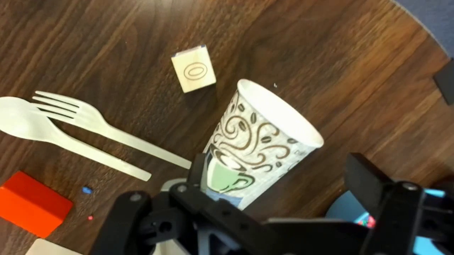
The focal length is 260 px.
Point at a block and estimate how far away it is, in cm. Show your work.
Location: (191, 60)
Endpoints: (187, 49), (200, 87)
Span in pixels = sqrt((200 - 187)^2 + (87 - 49)^2) = 40 px
Physical span ≈ 3.2 cm
Distance = focal length * physical span / span in pixels = 260 * 3.2 / 40 = 20.8 cm
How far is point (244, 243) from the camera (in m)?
0.077
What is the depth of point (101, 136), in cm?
25.3
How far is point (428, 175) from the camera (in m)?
0.336
